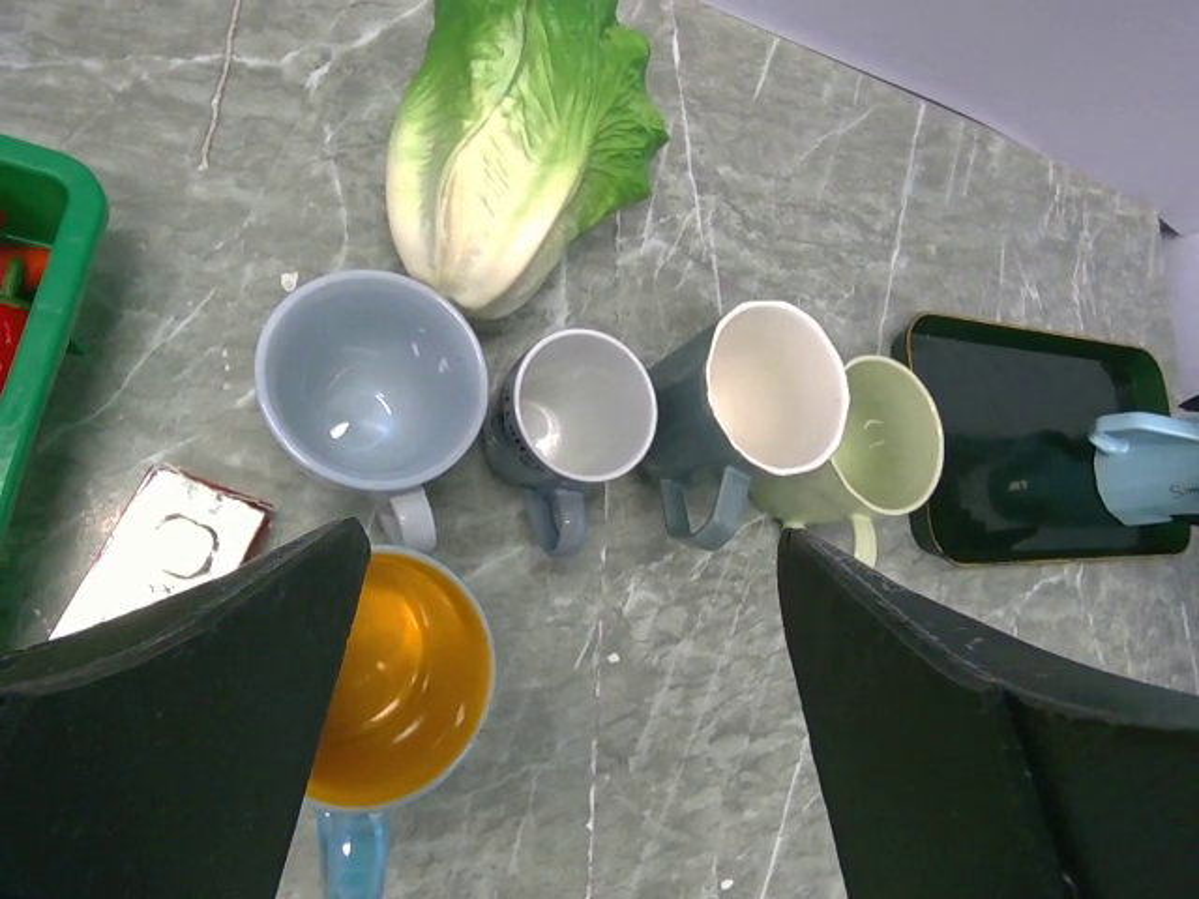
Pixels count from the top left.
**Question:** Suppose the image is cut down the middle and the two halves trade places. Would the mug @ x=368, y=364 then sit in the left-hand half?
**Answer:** No.

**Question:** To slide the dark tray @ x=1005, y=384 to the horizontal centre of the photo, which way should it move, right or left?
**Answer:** Left.

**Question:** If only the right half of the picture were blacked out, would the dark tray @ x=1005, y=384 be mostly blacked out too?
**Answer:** Yes.

